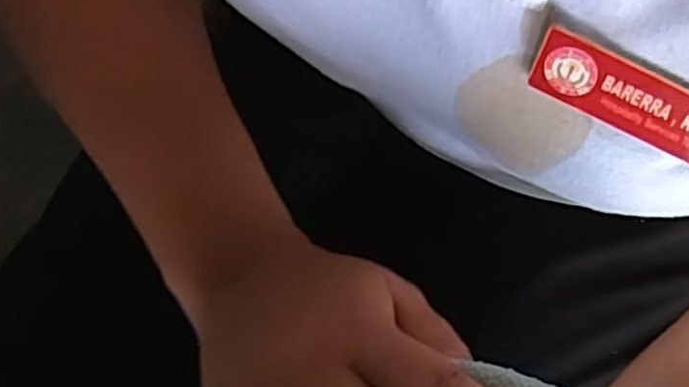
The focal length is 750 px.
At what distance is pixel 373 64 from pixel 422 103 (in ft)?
0.071

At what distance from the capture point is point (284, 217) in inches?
12.27

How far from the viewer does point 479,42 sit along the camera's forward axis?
0.220m

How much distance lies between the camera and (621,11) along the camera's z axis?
0.627 ft

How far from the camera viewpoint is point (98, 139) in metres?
0.315

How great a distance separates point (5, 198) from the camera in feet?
3.199

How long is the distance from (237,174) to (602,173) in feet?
0.479

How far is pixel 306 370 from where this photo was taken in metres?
0.242

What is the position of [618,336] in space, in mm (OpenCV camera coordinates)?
(141, 74, 365)

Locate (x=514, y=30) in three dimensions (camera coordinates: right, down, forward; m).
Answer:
(0.049, -0.047, 0.212)

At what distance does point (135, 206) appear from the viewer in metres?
0.309

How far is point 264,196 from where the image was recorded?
310mm

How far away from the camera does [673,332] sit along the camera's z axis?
0.286 meters

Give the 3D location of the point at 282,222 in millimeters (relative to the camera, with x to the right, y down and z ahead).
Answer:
(-22, 11, 307)
